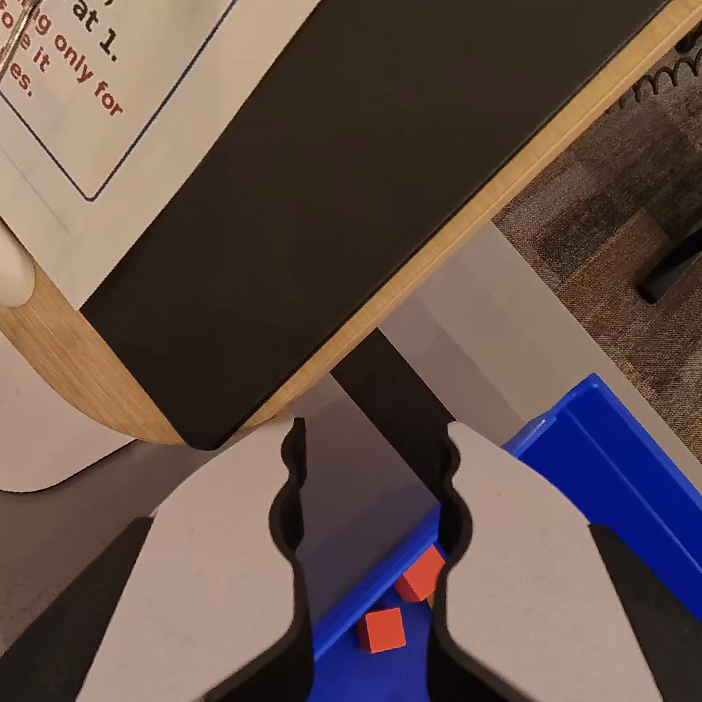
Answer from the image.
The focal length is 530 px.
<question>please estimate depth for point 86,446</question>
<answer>Maybe 27.0 cm.</answer>
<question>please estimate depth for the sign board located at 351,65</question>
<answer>Maybe 10.6 cm.</answer>
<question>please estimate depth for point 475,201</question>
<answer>Maybe 10.2 cm.</answer>
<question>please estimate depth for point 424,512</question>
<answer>Maybe 31.0 cm.</answer>
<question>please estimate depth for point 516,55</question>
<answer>Maybe 9.7 cm.</answer>
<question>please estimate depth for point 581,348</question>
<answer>Maybe 40.3 cm.</answer>
